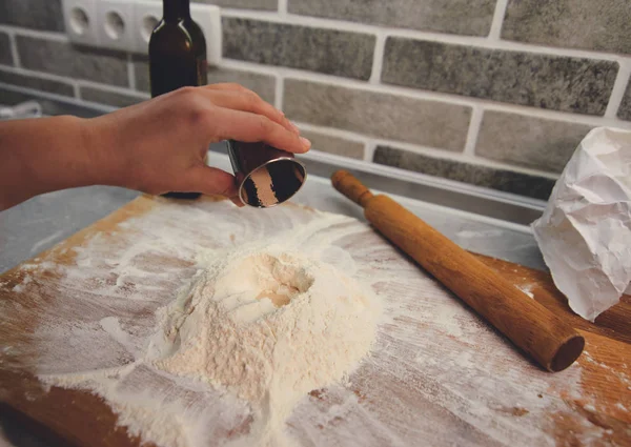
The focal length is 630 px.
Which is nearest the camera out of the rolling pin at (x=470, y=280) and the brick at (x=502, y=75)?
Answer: rolling pin
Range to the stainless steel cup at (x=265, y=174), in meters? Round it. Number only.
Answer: 0.55
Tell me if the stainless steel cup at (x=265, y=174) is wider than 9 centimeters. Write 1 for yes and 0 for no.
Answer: 0
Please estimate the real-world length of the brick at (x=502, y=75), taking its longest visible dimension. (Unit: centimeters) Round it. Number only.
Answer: 25
